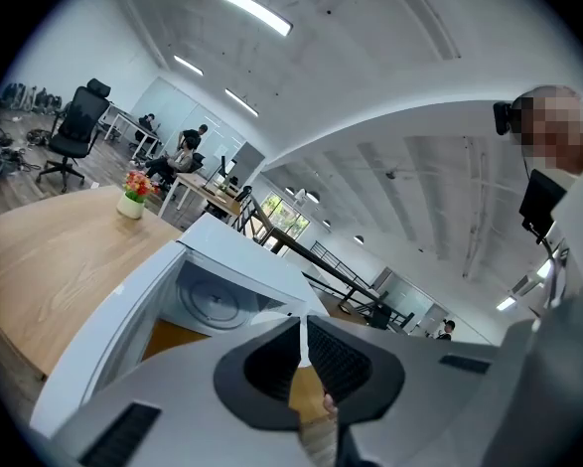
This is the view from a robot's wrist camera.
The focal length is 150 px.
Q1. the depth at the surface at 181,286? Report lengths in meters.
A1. 0.389 m

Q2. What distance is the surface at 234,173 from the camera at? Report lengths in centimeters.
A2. 481.4 cm

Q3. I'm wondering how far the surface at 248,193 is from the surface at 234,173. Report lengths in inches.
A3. 94.8 in

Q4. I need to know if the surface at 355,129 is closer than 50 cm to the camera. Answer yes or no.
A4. no

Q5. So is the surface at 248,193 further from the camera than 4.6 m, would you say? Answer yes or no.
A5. no

